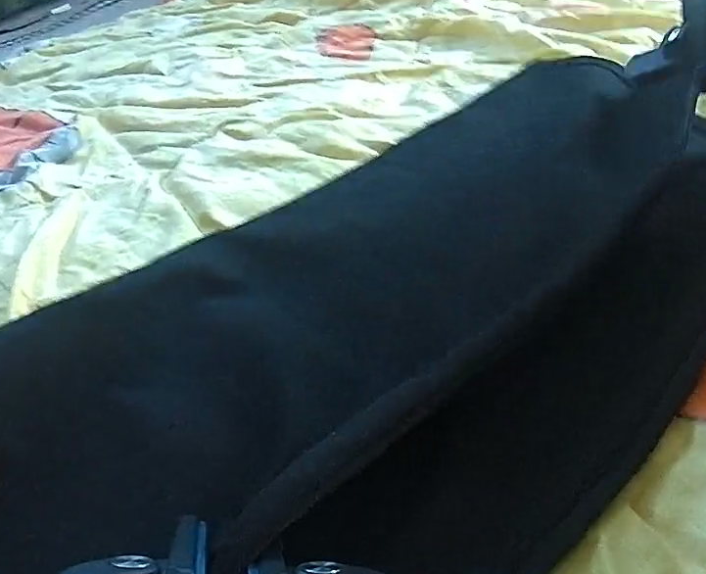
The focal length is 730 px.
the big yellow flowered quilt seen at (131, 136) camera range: 42.2 centimetres.
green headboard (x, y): Not in the image.
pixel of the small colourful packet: Not in the image.
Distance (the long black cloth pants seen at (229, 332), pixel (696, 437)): 13.2 centimetres.
